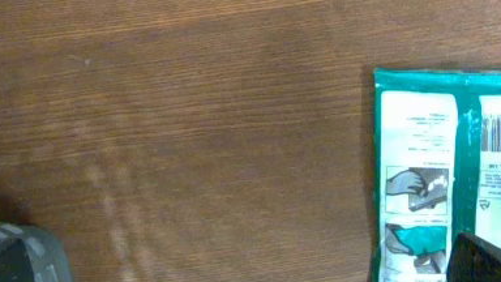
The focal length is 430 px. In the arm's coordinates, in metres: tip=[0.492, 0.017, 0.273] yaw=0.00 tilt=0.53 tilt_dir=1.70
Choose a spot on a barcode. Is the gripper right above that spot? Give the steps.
Barcode: at (500, 127)
Where the gripper would land: (266, 169)
Offset right in the picture ≈ 0.193 m
Offset up in the picture ≈ 0.038 m
Picture right, in the arm's axes = (cos(yaw), sin(yaw)) = (cos(0.00), sin(0.00)) = (1.000, 0.000)
Picture up, in the arm's axes = (-sin(yaw), cos(yaw)) = (0.000, 1.000)
Move = offset right · picture right + offset up · picture up = 0.193 · (1.000, 0.000) + 0.038 · (0.000, 1.000) = (0.193, 0.038) m
Goal = tip + move = (0.492, 0.017) + (0.193, 0.038) = (0.685, 0.055) m
Length of the move = √(0.193² + 0.038²) = 0.197 m
Lined up (within 0.02 m)? 0.197 ≥ 0.02, so no
